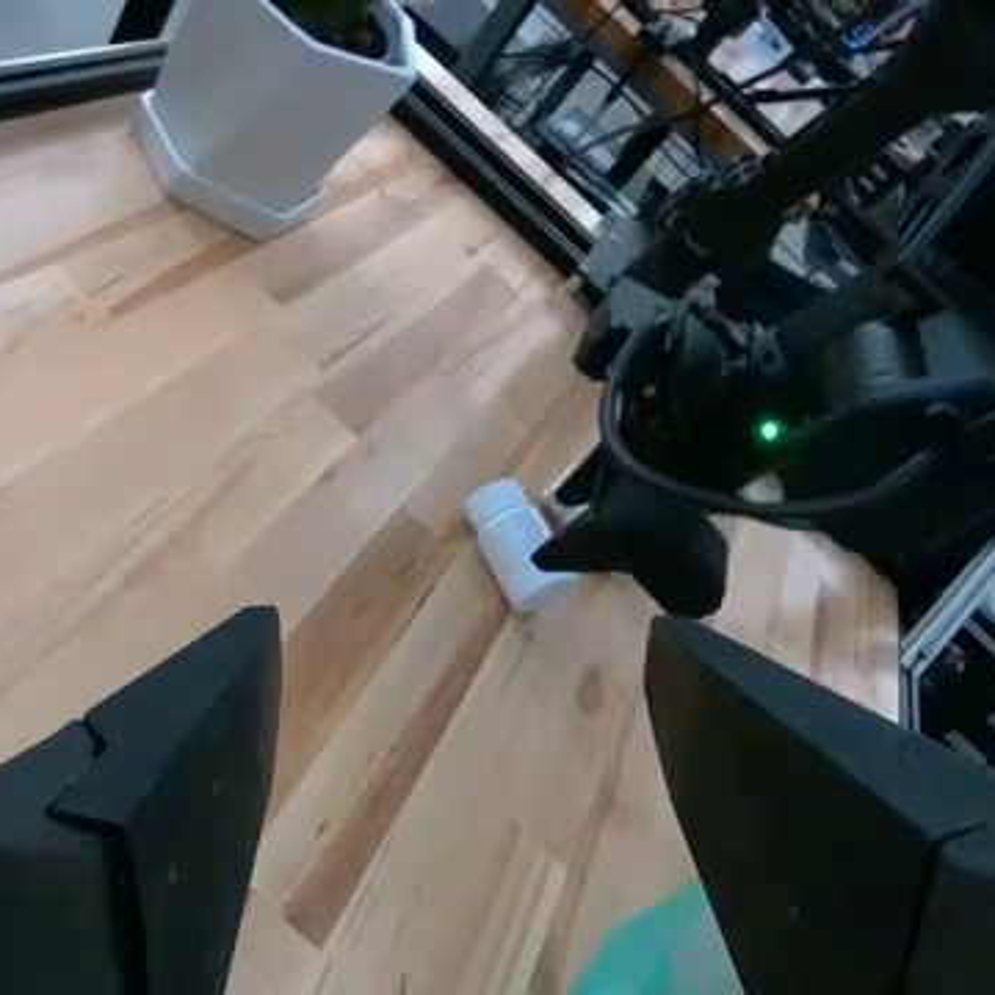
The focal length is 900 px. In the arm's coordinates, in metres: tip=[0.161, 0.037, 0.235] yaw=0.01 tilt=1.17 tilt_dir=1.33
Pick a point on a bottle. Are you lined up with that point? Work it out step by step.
Bottle: pixel (509, 523)
Spot straight below the gripper: below the image
Error right in the image ≈ 0.192 m
Error up in the image ≈ 0.280 m
Image right, in the arm's axes = (cos(yaw), sin(yaw)) = (cos(0.01), sin(0.01)) = (1.000, 0.010)
Image up, in the arm's axes = (-sin(yaw), cos(yaw)) = (-0.010, 1.000)
Move = error right × image right + error up × image up = 0.192 × (1.000, 0.010) + 0.280 × (-0.010, 1.000) = (0.189, 0.282) m
Goal = tip + move = (0.161, 0.037) + (0.189, 0.282) = (0.350, 0.319) m
Distance to move = √(0.189² + 0.282²) = 0.339 m
Lined up (within 0.02 m)? 0.339 ≥ 0.02, so no
